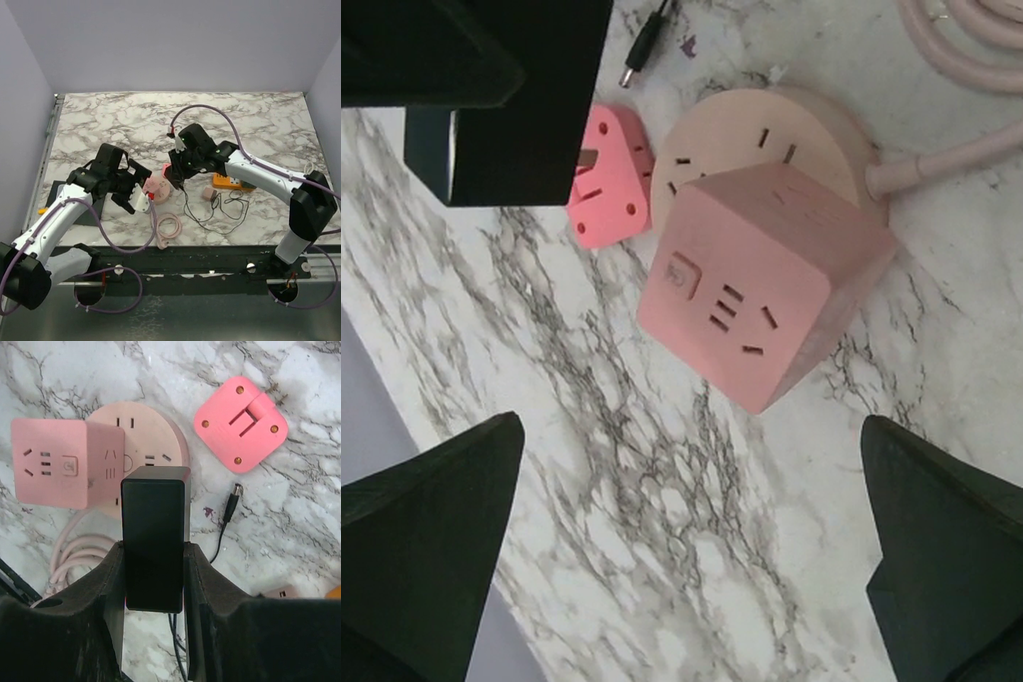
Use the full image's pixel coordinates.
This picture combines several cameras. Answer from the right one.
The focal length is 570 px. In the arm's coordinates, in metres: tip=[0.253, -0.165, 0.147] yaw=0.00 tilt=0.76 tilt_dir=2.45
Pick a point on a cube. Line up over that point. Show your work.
Cube: at (756, 278)
Going straight down, the gripper lands at: (778, 371)
Offset right in the picture: about -0.009 m
Offset up in the picture: about 0.030 m
Picture right, in the arm's axes = (cos(yaw), sin(yaw)) = (cos(0.00), sin(0.00)) = (1.000, 0.000)
Picture up, in the arm's axes = (-sin(yaw), cos(yaw)) = (0.000, 1.000)
Move = offset right * picture right + offset up * picture up = -0.009 * (1.000, 0.000) + 0.030 * (0.000, 1.000) = (-0.009, 0.030) m
Goal = tip + move = (0.253, -0.165) + (-0.009, 0.030) = (0.244, -0.135) m
Distance to move = sqrt((-0.009)^2 + 0.030^2) = 0.031 m
Already lined up (within 0.02 m)? 0.031 >= 0.02, so no
